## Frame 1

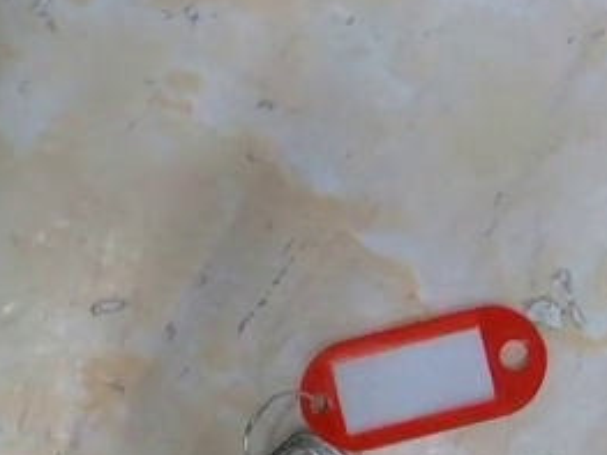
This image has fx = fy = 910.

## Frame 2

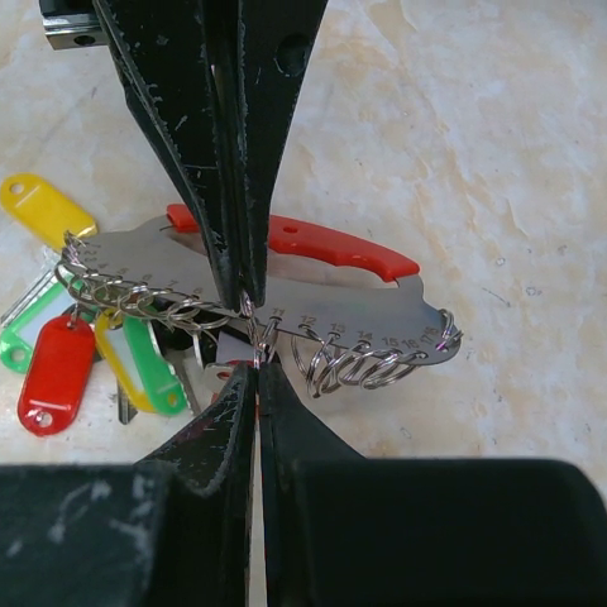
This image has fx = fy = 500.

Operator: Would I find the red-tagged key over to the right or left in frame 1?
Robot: right
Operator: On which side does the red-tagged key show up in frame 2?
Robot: left
